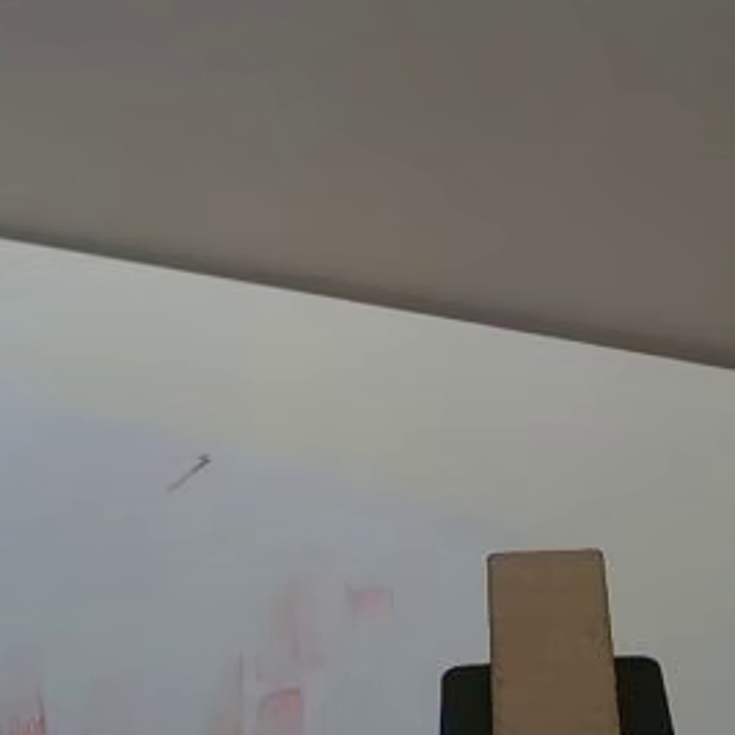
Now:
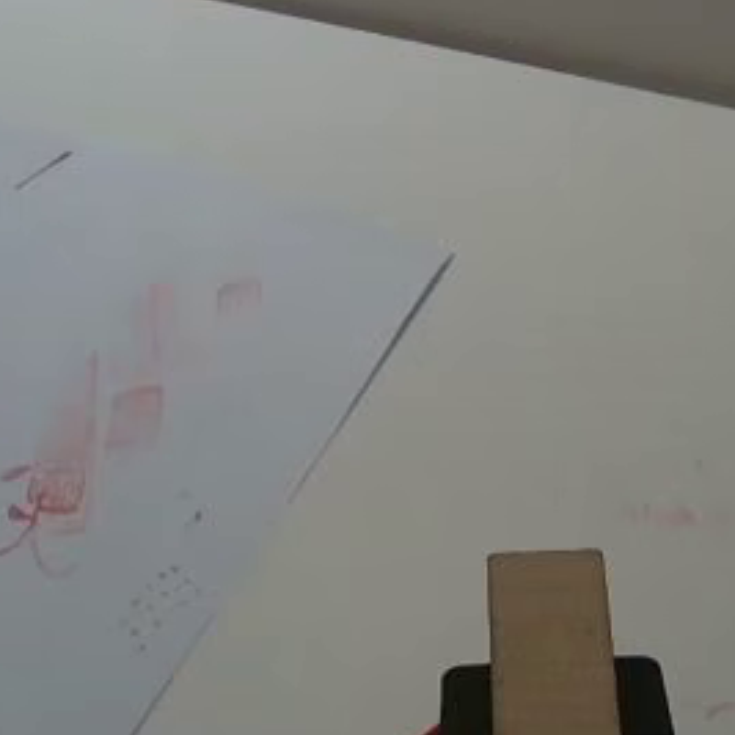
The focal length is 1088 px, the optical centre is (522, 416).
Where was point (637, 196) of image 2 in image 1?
[730, 480]
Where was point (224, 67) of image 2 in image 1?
[346, 365]
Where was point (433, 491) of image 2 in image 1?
out of view
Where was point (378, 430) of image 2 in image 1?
hidden
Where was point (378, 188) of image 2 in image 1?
[490, 480]
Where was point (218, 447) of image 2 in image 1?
out of view
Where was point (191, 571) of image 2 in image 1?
out of view
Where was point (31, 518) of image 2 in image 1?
out of view
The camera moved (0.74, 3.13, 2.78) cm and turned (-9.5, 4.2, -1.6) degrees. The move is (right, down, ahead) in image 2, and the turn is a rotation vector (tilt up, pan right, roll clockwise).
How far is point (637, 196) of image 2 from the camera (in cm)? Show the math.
In image 1: (730, 480)
Lens distortion: small
Corrected for the turn = (730, 480) rotated by (9.5, -4.2, 1.6) degrees = (649, 304)
Disparity in y = 304 − 196 = 108 px
Pixels from centre = 304 − 416 = -112 px
Depth = (focal length × move down − pixels from centre × move ahead) / disparity = (1088 × 3.13 − (-112) × 2.78) / 108 = (3405.44 − (-311.36)) / 108 = 3716.8 / 108 = 34.4 cm
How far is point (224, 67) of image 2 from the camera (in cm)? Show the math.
In image 1: (346, 365)
Lens distortion: small
Corrected for the turn = (346, 365) rotated by (9.5, -4.2, 1.6) degrees = (262, 173)
Disparity in y = 173 − 67 = 106 px
Pixels from centre = 173 − 416 = -243 px
Depth = (focal length × move down − pixels from centre × move ahead) / disparity = (1088 × 3.13 − (-243) × 2.78) / 106 = (3405.44 − (-675.54)) / 106 = 4080.98 / 106 = 38.5 cm
